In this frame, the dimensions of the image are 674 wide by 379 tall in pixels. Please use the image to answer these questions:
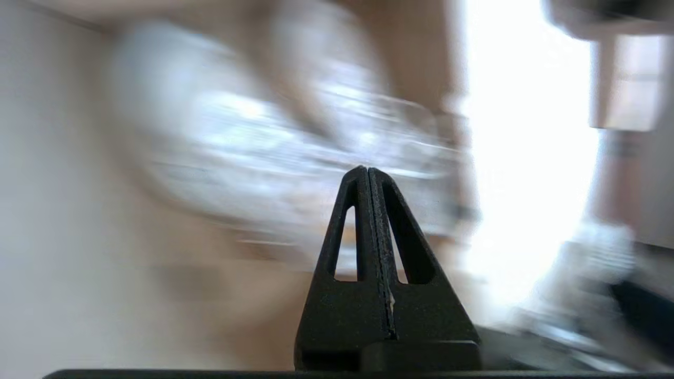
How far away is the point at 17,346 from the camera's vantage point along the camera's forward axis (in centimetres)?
24.7

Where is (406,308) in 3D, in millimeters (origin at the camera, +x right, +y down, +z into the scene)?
(15, 25, 74)

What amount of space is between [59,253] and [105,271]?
1.31 inches

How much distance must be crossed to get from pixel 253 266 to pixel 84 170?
6.03 inches

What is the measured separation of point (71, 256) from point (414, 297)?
286mm

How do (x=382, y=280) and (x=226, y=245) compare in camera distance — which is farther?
(x=226, y=245)

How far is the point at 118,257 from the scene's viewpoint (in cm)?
27.7

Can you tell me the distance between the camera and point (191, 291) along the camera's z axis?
296 millimetres

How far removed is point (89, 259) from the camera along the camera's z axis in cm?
26.6

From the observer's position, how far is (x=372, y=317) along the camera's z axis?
0.07 meters

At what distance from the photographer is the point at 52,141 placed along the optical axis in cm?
23.8

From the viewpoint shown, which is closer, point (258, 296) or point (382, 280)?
point (382, 280)

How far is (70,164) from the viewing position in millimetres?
248

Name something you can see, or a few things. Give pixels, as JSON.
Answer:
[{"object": "blurred shoes", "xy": [253, 137]}]

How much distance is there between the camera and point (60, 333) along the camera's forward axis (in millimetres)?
262

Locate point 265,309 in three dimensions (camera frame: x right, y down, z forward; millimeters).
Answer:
(-66, 107, 317)

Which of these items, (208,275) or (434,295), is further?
(208,275)

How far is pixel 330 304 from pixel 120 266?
10.65 inches
